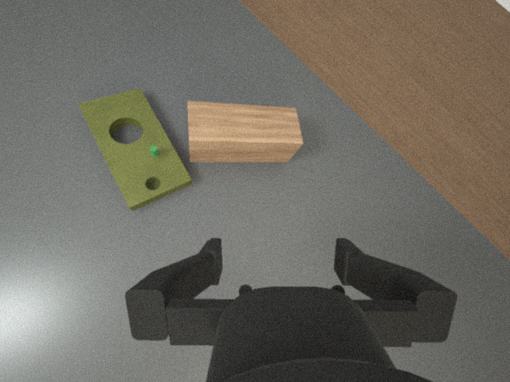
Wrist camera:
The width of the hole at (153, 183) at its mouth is 1.7cm.
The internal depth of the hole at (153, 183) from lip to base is 1.0cm.
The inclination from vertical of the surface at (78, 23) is 90°.
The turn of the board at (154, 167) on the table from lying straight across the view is 58°.
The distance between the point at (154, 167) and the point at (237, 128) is 11.3cm.
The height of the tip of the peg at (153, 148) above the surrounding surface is 1.5cm.
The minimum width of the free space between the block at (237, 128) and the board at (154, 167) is 1.2cm.
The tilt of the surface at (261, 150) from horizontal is 90°.
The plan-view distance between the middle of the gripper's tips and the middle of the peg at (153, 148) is 17.0cm.
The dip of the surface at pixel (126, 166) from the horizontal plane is 0°.
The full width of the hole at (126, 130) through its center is 3.9cm.
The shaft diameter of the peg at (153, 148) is 0.8cm.
